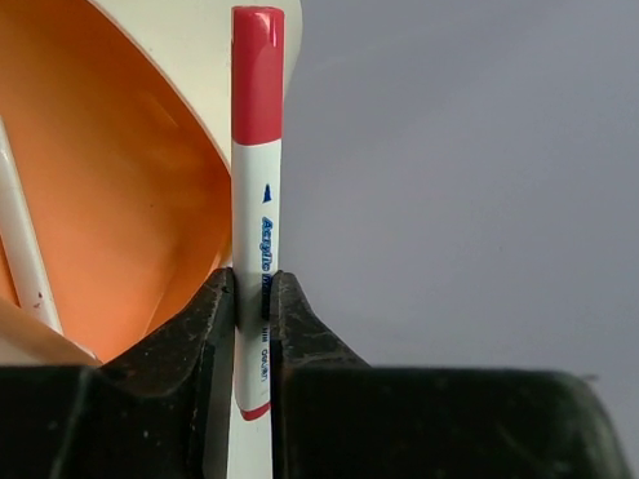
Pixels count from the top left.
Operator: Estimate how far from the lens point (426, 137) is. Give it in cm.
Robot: 56.6
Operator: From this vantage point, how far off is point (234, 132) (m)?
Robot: 0.116
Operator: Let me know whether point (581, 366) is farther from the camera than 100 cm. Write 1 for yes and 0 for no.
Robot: 0
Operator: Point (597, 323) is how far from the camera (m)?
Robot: 0.529
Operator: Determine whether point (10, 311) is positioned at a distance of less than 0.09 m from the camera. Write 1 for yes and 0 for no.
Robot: 0
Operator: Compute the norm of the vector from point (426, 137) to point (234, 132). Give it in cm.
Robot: 47.8
